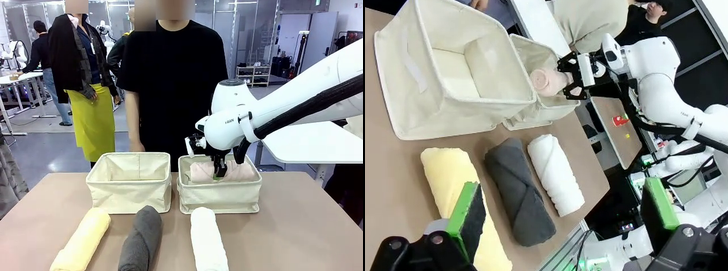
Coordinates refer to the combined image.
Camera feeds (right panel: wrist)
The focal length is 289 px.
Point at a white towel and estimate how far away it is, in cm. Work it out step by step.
Position in the image: (556, 173)
Edge pixels: (538, 136), (572, 211)
Span in pixels = sqrt((572 - 538)**2 + (211 - 136)**2) = 82 px
Real span ~ 21.0 cm
Depth = focal length * real span / span in pixels = 289 * 21.0 / 82 = 74.0 cm
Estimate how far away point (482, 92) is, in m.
0.657
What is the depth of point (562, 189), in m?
0.685
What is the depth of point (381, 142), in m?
0.374
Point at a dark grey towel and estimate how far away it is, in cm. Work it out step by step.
Position in the image: (517, 186)
Edge pixels: (499, 144), (539, 244)
Span in pixels = sqrt((539 - 499)**2 + (244 - 144)**2) = 108 px
Real span ~ 20.6 cm
Depth = focal length * real span / span in pixels = 289 * 20.6 / 108 = 55.1 cm
